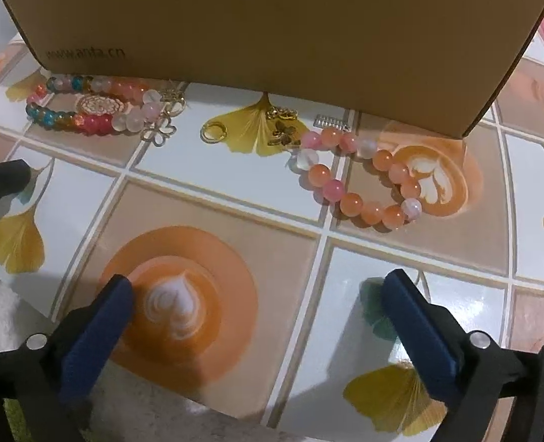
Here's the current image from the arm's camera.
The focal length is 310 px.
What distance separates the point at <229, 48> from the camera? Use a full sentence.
Seen from the camera, the point at <229, 48> lies at a depth of 13.9 centimetres.
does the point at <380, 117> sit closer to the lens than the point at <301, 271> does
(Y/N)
N
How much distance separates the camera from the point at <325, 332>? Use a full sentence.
The distance from the camera to the point at <325, 332> comes out to 11.1 centimetres.
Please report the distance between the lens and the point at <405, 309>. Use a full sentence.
From where the picture was taken, the point at <405, 309> is about 9.5 centimetres away.
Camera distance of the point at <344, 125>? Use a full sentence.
The point at <344, 125> is at a depth of 15.0 centimetres.
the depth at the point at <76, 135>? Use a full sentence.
The point at <76, 135> is at a depth of 14.7 centimetres.
